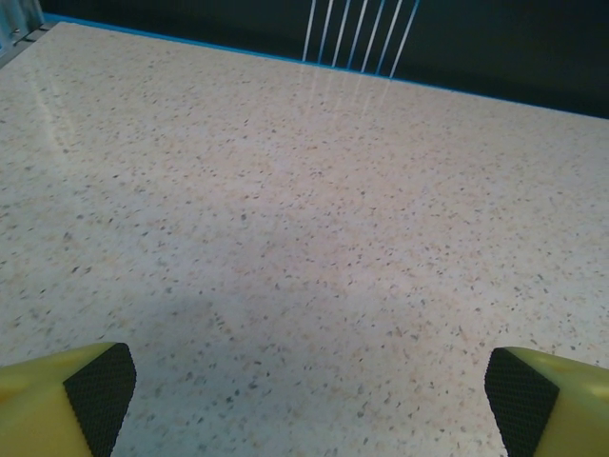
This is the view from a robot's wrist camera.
* **far object the surface at x=425, y=314 vs the surface at x=171, y=351:** the surface at x=425, y=314
* **camera range to the surface at x=374, y=137:** 0.341 metres
* **estimated depth of the surface at x=197, y=80:** 0.355 metres
* **camera-to-surface at x=279, y=358 distance:** 0.189 metres
* **the surface at x=103, y=247 distance to camera:** 0.214 metres
